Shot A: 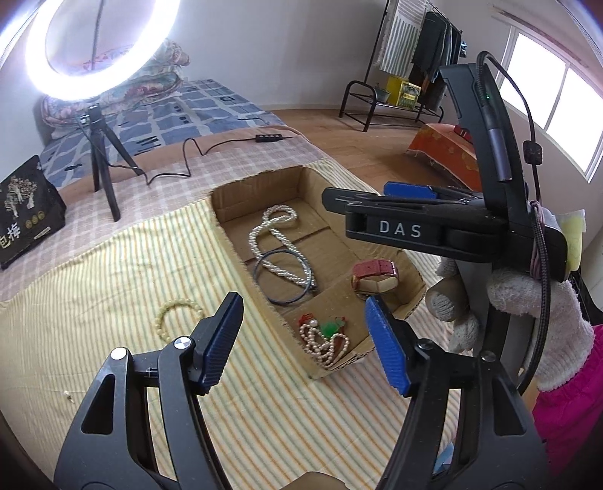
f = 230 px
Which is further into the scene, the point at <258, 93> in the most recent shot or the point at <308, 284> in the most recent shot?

The point at <258, 93> in the most recent shot is deeper.

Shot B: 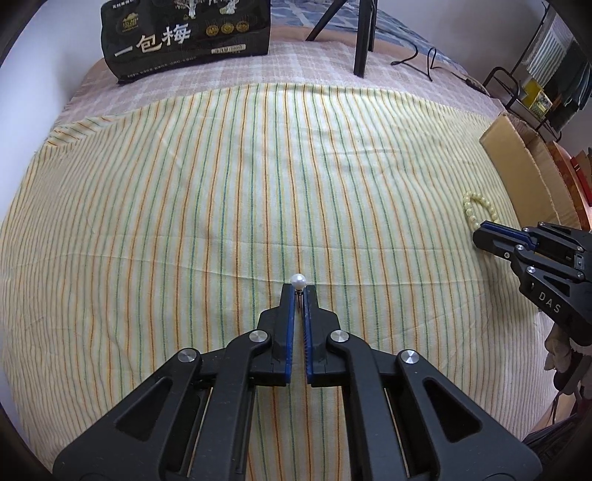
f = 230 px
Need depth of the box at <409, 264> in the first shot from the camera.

Roughly 0.262 meters.

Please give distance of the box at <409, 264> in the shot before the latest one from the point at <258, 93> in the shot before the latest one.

Estimated: 1.742 meters.

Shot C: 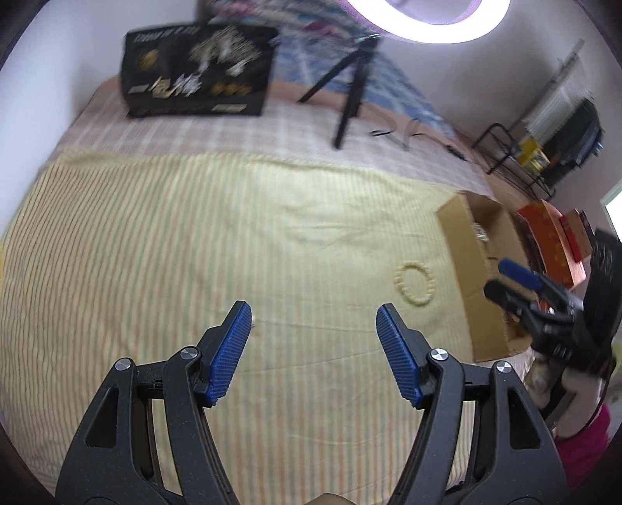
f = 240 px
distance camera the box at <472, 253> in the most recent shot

Its depth is about 0.275 meters.

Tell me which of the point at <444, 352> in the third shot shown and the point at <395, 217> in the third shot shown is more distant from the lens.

The point at <395, 217> in the third shot shown lies farther out.

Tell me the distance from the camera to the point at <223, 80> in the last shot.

Looks like 0.267 meters.

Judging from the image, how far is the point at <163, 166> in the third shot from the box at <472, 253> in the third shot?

Roughly 0.412 meters.

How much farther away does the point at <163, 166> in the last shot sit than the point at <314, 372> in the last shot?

Something like 0.039 meters.

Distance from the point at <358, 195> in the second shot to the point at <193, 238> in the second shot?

~0.116 meters

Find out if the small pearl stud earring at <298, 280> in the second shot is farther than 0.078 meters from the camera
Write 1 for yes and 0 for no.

1

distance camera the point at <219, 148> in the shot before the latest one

Around 0.161 meters.

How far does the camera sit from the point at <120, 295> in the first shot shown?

I'd say 0.220 meters.

